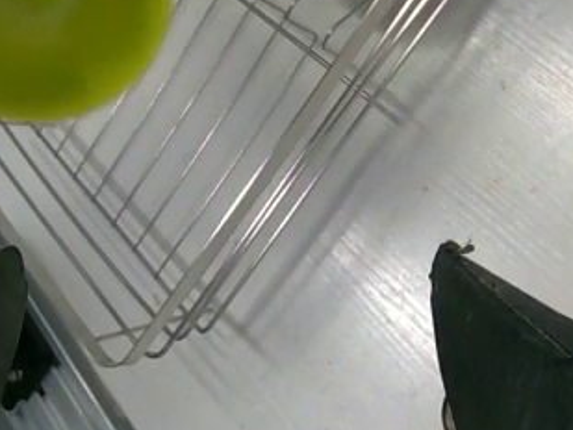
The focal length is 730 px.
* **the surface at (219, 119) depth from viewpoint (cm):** 53.0
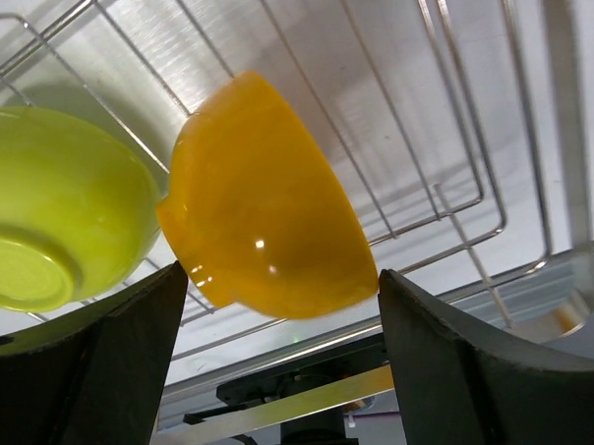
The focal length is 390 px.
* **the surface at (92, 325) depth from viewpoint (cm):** 8.5
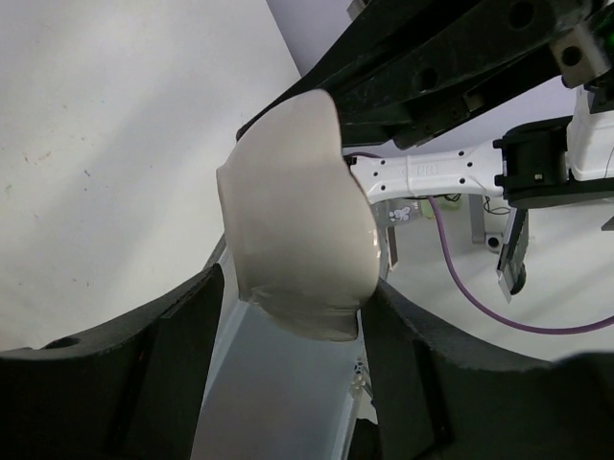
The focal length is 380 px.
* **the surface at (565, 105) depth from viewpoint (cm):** 60.3
